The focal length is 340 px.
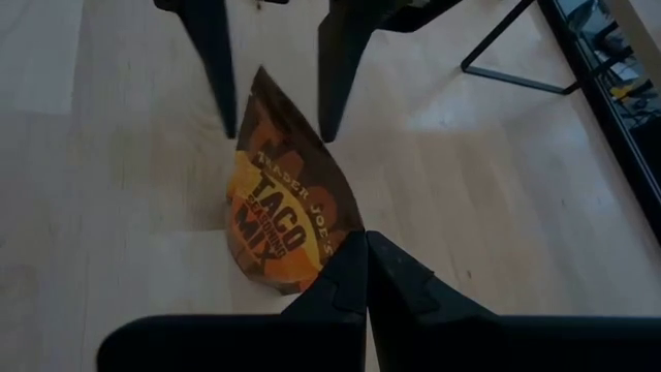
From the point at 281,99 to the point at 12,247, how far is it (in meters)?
0.16

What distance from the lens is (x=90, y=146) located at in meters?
0.20

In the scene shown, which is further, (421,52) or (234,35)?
(421,52)

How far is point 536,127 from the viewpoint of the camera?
0.40 metres

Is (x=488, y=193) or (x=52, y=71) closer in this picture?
(x=52, y=71)

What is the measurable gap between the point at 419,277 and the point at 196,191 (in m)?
0.17

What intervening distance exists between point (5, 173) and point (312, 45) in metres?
0.23

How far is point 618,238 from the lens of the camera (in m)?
0.38

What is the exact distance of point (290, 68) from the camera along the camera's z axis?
28.1 centimetres

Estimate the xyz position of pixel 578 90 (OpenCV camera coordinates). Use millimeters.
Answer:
(362, -143, 488)

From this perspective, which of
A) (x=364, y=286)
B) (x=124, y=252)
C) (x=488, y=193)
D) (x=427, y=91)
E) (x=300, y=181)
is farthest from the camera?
(x=427, y=91)

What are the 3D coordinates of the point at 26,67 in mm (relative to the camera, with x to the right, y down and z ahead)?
(-182, -71, 198)

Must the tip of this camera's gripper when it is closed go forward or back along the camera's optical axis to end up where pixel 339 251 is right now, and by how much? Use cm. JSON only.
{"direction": "back", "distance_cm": 2.1}

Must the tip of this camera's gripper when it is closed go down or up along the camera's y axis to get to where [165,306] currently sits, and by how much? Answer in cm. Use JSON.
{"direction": "down", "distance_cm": 4.6}

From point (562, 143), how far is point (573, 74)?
6.53 inches

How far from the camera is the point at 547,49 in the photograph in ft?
1.65

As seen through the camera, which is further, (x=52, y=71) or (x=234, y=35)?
(x=234, y=35)

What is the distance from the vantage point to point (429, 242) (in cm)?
27.0

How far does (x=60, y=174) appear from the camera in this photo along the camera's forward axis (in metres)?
0.18

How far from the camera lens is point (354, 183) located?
26.2 cm

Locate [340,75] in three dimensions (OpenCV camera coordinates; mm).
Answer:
(4, -53, 161)

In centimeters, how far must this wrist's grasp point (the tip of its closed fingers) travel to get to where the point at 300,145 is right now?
4.0

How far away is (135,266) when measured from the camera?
0.18 metres

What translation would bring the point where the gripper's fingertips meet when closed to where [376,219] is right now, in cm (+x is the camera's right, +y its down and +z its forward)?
(2.3, 0.6, 14.8)

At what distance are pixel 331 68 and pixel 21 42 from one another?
0.19 meters

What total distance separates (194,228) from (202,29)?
4.49 inches

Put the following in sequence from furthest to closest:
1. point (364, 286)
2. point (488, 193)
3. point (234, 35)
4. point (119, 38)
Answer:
point (488, 193) → point (234, 35) → point (119, 38) → point (364, 286)
